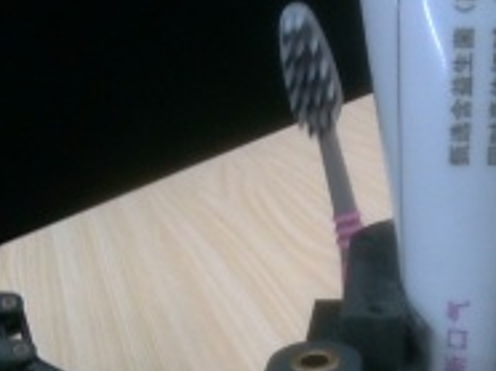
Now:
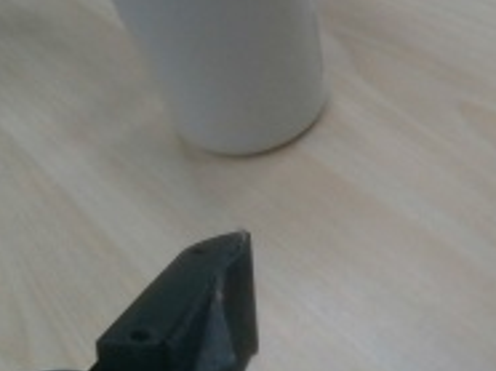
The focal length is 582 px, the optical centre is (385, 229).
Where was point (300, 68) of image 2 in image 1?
out of view
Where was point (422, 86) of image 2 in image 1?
out of view
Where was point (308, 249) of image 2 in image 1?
out of view
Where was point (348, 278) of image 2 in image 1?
out of view
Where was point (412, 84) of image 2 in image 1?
out of view
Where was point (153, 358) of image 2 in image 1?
on the gripper
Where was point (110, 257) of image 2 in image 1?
out of view
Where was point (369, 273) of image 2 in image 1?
out of view
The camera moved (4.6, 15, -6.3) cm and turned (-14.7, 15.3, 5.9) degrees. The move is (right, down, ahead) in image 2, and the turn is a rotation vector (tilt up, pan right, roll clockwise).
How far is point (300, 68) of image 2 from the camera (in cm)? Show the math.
Match in image 1: out of view, so can't triangulate
Depth ≈ 22.9 cm
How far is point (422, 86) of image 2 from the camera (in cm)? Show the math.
Match in image 1: out of view, so can't triangulate
Depth ≈ 27.1 cm
